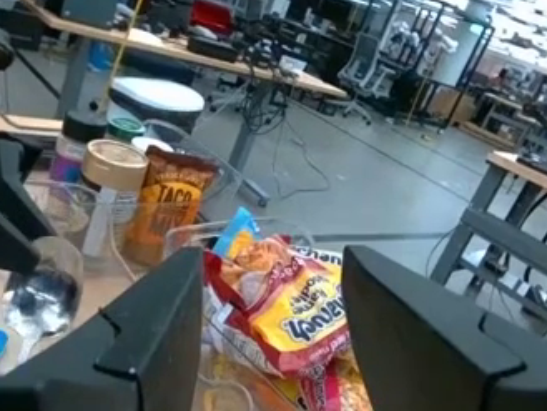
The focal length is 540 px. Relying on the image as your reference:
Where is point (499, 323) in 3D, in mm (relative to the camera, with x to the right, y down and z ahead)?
(30, 15, 75)

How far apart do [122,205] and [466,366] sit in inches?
17.62

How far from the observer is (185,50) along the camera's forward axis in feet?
8.195

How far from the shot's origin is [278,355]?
0.315m

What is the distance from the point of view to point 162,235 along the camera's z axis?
0.532 m

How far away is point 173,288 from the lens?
83 millimetres

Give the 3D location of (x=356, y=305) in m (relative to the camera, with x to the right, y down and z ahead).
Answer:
(0.014, 0.018, 0.098)

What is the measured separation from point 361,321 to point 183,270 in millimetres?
32

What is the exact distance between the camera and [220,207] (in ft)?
1.876

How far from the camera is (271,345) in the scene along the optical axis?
319 millimetres

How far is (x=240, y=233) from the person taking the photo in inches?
17.81

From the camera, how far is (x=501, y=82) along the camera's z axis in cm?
573.9

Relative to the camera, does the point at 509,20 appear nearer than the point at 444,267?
No

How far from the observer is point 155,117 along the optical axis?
2.171 meters

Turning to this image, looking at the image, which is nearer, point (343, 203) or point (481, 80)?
point (343, 203)

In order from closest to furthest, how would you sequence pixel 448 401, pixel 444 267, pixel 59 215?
1. pixel 448 401
2. pixel 59 215
3. pixel 444 267

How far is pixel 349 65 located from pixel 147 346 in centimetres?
616.5

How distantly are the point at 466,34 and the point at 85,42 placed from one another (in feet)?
15.107

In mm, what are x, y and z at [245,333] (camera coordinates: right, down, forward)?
(-19, 79, 336)

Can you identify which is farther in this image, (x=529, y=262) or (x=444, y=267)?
(x=444, y=267)

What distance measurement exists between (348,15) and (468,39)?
130.1 centimetres

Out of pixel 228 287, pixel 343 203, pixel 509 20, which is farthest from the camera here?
pixel 509 20

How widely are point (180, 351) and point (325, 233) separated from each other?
121.69 inches
